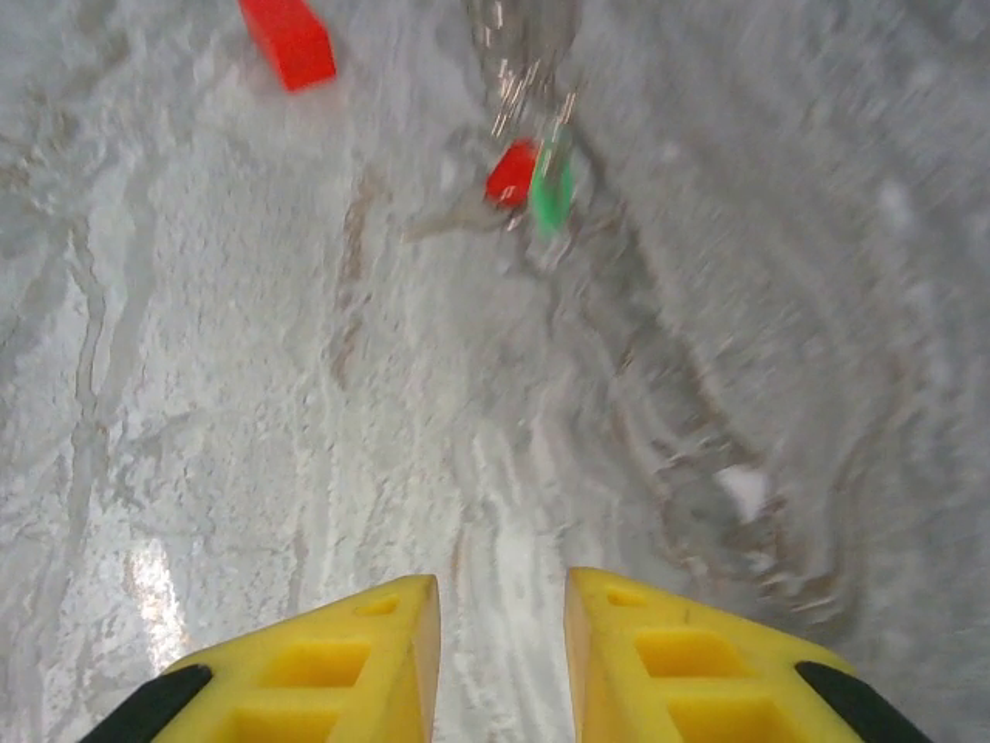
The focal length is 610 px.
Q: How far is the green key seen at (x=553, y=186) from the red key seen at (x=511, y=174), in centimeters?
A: 2.1 centimeters
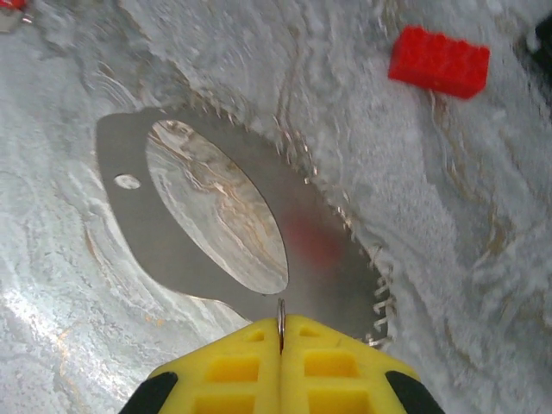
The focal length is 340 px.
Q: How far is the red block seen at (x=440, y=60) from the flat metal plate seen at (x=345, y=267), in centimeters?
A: 15.6 centimeters
